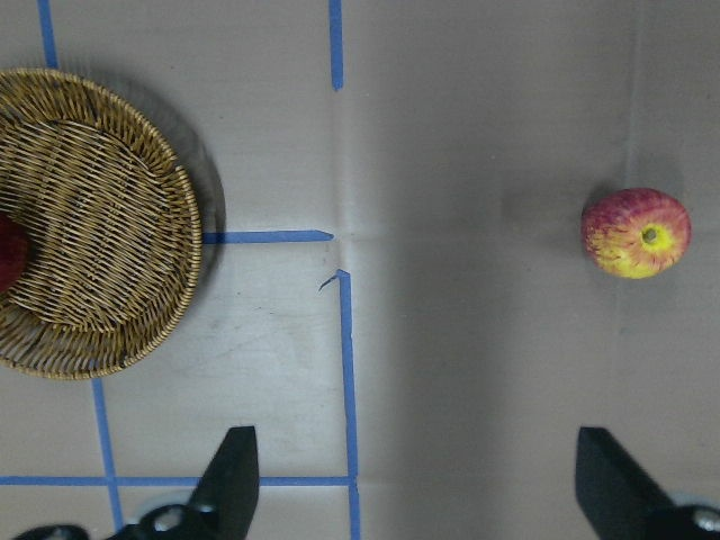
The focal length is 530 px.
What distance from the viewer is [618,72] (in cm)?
42.6

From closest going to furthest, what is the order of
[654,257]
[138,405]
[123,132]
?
[654,257] → [123,132] → [138,405]

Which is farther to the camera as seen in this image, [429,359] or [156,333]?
[429,359]

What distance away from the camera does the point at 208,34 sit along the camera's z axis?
429 mm

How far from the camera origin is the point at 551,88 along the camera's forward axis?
1.412 feet

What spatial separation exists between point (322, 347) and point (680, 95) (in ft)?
1.22

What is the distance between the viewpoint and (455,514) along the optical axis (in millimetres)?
519

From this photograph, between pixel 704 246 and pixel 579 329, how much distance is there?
127 mm

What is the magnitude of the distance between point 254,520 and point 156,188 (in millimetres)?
336

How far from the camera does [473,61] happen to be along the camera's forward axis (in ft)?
1.40

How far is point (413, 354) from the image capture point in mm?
484

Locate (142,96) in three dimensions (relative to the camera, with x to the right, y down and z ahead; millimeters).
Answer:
(-191, -146, 442)

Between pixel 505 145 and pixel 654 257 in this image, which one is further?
pixel 505 145

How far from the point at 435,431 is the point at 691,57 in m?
0.39

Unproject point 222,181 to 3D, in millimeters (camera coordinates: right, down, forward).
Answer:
(-128, -76, 455)

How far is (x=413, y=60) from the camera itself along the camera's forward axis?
0.43 metres

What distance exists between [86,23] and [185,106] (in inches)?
4.03

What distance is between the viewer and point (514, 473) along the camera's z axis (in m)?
0.51

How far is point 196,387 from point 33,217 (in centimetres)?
20.9

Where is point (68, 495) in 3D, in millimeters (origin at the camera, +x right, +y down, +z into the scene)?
(-305, 228, 528)

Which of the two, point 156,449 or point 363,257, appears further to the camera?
point 156,449

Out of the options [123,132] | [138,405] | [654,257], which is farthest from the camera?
[138,405]

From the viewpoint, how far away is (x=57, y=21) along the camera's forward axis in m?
0.43
